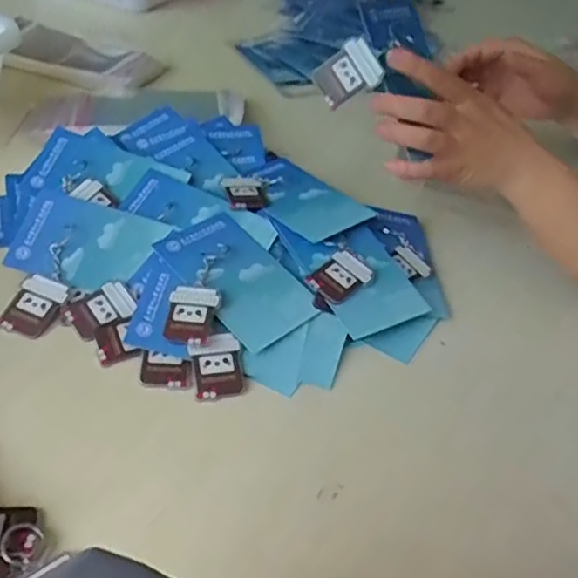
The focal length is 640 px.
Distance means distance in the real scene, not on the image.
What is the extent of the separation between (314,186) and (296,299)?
15.3cm

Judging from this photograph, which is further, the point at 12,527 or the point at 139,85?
the point at 139,85

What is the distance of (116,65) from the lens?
82.9 cm

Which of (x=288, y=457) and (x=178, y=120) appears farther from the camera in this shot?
(x=178, y=120)

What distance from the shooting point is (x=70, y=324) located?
1.671ft

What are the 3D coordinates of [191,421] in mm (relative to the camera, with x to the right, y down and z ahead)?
(-70, 95, 458)

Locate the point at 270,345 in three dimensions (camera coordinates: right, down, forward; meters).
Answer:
(-0.014, 0.044, 0.499)

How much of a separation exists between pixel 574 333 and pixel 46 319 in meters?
0.456

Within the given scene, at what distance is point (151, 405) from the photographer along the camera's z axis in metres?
0.464

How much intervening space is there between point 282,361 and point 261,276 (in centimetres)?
8.4

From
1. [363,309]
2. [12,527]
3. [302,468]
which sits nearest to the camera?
[12,527]

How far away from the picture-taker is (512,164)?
1.838ft

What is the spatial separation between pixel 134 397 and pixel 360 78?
31.1 cm

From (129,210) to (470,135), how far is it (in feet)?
1.014

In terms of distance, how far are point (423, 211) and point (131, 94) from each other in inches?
16.76

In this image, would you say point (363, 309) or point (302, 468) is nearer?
point (302, 468)

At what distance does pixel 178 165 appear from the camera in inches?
24.97

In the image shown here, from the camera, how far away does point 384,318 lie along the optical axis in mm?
521

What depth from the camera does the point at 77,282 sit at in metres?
0.533

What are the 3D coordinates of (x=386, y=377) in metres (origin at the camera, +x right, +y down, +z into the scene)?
(0.077, 0.070, 0.502)

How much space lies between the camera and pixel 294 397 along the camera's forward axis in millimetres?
480

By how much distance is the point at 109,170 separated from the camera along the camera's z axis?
611 mm

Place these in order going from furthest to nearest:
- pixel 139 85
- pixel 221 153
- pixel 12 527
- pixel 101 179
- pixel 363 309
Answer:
pixel 139 85, pixel 221 153, pixel 101 179, pixel 363 309, pixel 12 527
